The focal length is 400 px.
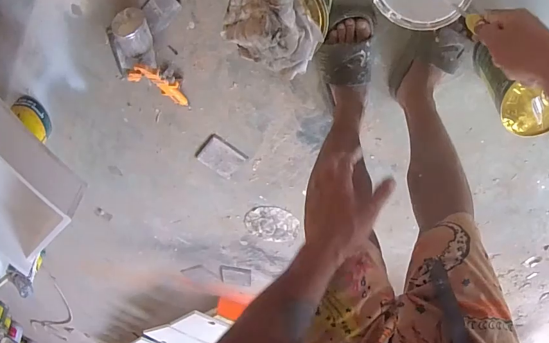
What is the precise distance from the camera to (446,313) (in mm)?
466

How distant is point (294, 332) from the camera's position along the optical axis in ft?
1.317

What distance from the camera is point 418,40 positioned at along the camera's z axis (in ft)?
2.380

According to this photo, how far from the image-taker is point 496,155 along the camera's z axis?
38.30 inches

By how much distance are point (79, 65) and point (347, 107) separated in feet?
2.298

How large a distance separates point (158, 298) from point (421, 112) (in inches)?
56.77

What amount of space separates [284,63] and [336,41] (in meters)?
0.214

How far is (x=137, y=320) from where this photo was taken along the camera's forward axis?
186.4cm

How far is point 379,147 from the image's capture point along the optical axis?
3.260ft

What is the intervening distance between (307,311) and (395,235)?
0.843 metres

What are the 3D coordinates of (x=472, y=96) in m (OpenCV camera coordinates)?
(0.484, -0.179, 0.869)

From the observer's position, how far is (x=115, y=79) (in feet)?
3.114

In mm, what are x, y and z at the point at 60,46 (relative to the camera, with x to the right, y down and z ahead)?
(-582, -281, 888)

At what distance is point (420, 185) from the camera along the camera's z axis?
2.180 ft

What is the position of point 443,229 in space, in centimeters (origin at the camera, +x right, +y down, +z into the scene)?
(24.5, 9.2, 54.7)

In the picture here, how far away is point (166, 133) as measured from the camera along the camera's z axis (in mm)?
1047
